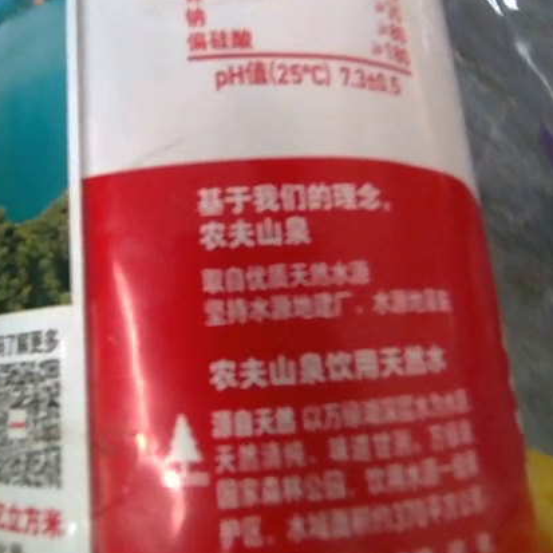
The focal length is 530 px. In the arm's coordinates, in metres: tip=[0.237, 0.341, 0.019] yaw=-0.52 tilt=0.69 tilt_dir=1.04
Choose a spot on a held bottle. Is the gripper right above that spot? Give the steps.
Held bottle: pixel (276, 342)
Spot straight below the gripper: (204, 454)
Offset right in the picture ≈ 0.007 m
Offset up in the picture ≈ 0.017 m
Picture right, in the arm's axes = (cos(yaw), sin(yaw)) = (cos(-0.52), sin(-0.52)) = (0.868, -0.497)
Picture up, in the arm's axes = (-sin(yaw), cos(yaw)) = (0.497, 0.868)
Move = offset right · picture right + offset up · picture up = 0.007 · (0.868, -0.497) + 0.017 · (0.497, 0.868) = (0.015, 0.011) m
Goal = tip + move = (0.237, 0.341) + (0.015, 0.011) = (0.252, 0.352) m
Distance to move = √(0.015² + 0.011²) = 0.019 m
Lined up (within 0.02 m)? 0.019 < 0.02, so yes
